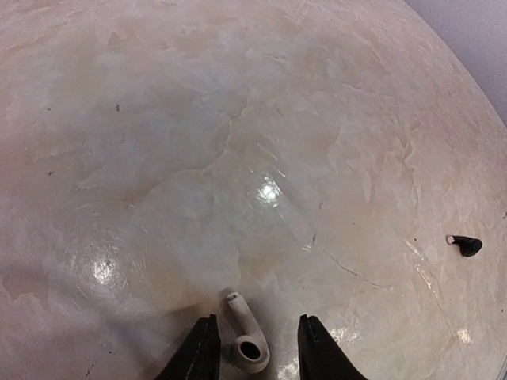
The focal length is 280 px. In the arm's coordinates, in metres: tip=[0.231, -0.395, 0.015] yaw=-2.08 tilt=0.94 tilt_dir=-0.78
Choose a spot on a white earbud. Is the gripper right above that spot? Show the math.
White earbud: pixel (247, 340)
Going straight down, the gripper lands at: (251, 328)
Gap right in the image: about -0.003 m
Gap up in the image: about -0.005 m
Image right, in the arm's axes = (cos(yaw), sin(yaw)) = (cos(-2.08), sin(-2.08)) = (-0.487, -0.873)
Image up, in the arm's axes = (-sin(yaw), cos(yaw)) = (0.873, -0.487)
Move = gap right * image right + gap up * image up = -0.003 * (-0.487, -0.873) + (-0.005) * (0.873, -0.487) = (-0.003, 0.005) m
Target = tip + move = (0.231, -0.395) + (-0.003, 0.005) = (0.228, -0.390) m
Length of the move = sqrt((-0.003)^2 + 0.005^2) = 0.006 m
Lined up (within 0.02 m)? 0.006 < 0.02, so yes
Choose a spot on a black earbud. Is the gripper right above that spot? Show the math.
Black earbud: pixel (466, 245)
Going straight down, the gripper lands at: (251, 328)
Gap right in the image: about 0.164 m
Gap up in the image: about 0.034 m
Image right, in the arm's axes = (cos(yaw), sin(yaw)) = (cos(-2.08), sin(-2.08)) = (-0.487, -0.873)
Image up, in the arm's axes = (-sin(yaw), cos(yaw)) = (0.873, -0.487)
Move = gap right * image right + gap up * image up = 0.164 * (-0.487, -0.873) + 0.034 * (0.873, -0.487) = (-0.050, -0.160) m
Target = tip + move = (0.231, -0.395) + (-0.050, -0.160) = (0.181, -0.555) m
Length of the move = sqrt((-0.050)^2 + (-0.160)^2) = 0.168 m
Lined up (within 0.02 m)? 0.168 >= 0.02, so no
